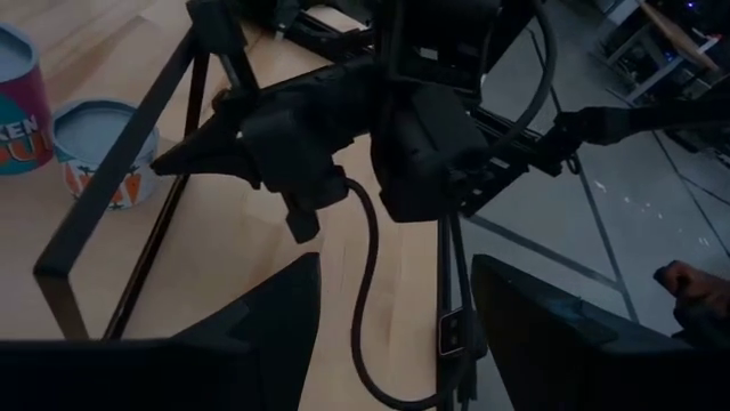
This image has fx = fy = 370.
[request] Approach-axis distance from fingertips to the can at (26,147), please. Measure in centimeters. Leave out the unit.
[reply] 16.5
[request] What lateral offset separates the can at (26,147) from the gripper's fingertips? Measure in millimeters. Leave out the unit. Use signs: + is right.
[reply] -257
